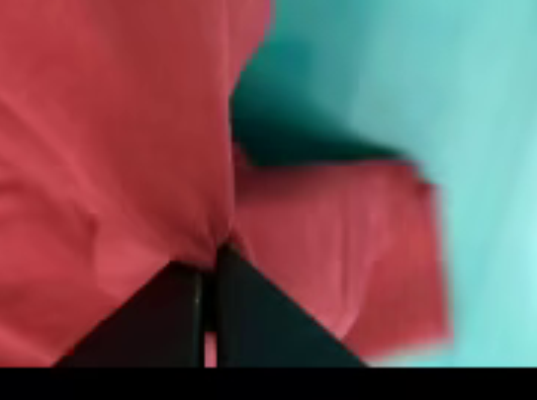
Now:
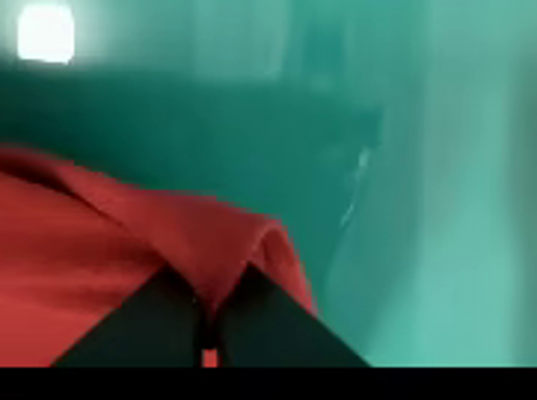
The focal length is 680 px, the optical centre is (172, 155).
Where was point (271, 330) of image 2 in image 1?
on the gripper
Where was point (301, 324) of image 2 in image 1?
on the gripper
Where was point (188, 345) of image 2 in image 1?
on the gripper
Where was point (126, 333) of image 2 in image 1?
on the gripper
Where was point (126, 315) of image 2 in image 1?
on the gripper
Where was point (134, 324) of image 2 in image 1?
on the gripper
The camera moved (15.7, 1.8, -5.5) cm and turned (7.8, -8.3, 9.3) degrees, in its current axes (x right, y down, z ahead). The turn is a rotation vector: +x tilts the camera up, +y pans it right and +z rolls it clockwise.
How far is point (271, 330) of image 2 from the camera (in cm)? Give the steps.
In image 1: it moves with the camera, so can't triangulate
Estimated depth ≈ 11.9 cm
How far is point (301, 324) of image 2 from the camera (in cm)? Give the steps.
In image 1: it moves with the camera, so can't triangulate
Estimated depth ≈ 12.0 cm
